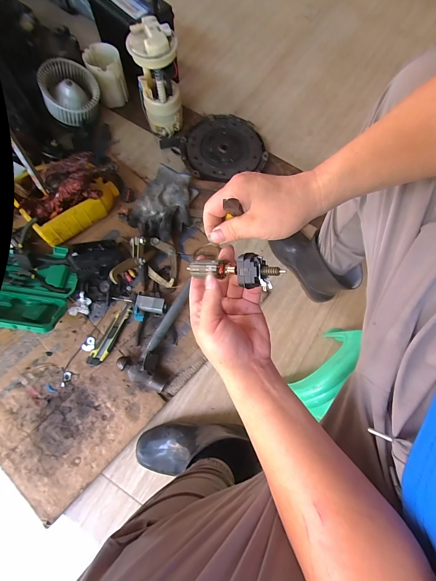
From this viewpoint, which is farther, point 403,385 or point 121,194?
point 121,194

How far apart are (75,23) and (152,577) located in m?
1.593

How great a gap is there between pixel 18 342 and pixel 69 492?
35.6cm

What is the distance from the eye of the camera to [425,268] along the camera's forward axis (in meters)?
0.304

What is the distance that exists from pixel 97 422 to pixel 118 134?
0.839 meters

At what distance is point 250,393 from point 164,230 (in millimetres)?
517

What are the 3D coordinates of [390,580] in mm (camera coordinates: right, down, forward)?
(123, 207, 198)

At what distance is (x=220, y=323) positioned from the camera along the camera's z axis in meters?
0.282

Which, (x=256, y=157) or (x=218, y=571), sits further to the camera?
(x=256, y=157)

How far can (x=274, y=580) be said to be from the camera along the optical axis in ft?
0.725

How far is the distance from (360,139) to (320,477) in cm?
30.2

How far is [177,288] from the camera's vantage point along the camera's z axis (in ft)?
2.325

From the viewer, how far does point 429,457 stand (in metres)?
0.245

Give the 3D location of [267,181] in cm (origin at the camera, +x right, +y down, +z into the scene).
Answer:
(4.8, -10.5, 26.7)

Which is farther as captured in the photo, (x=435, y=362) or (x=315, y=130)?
(x=315, y=130)

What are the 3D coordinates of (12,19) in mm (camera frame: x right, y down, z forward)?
(-581, -767, 784)

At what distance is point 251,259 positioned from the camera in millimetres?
277

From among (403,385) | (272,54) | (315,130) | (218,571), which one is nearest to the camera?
(218,571)

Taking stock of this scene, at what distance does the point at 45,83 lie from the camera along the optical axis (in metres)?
0.743

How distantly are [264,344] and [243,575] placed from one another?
0.187m

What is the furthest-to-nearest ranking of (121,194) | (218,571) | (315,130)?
(315,130) → (121,194) → (218,571)

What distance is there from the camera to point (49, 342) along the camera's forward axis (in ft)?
2.204

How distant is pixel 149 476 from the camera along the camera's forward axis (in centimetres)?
60.4
